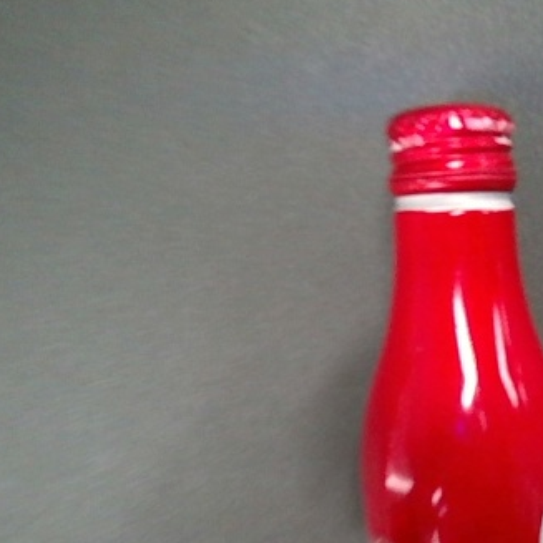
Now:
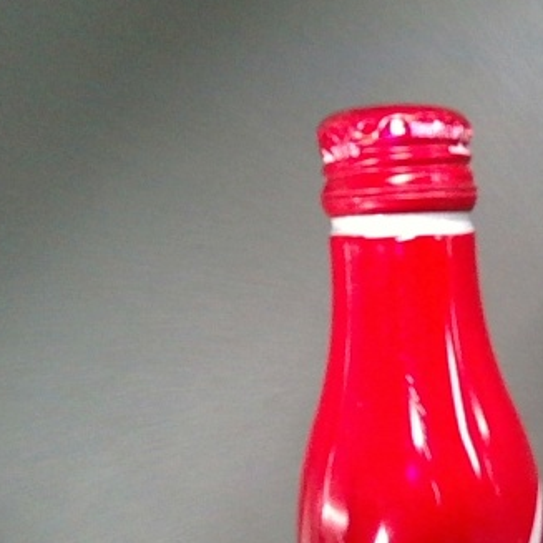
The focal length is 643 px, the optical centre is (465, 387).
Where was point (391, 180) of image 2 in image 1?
moved
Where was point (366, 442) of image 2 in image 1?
moved
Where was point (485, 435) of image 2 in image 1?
moved
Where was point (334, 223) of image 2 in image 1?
moved
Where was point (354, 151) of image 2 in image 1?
moved
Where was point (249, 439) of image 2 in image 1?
out of view
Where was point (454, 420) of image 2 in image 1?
moved
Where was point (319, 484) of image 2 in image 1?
moved
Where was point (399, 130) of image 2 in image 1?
moved
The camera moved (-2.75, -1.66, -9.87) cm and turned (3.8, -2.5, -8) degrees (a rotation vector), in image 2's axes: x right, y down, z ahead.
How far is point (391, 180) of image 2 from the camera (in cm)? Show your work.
Same point in image 1: it moved, so can't triangulate
Depth ≈ 10.4 cm
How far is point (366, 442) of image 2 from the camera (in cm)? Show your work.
Same point in image 1: it moved, so can't triangulate
Depth ≈ 10.9 cm
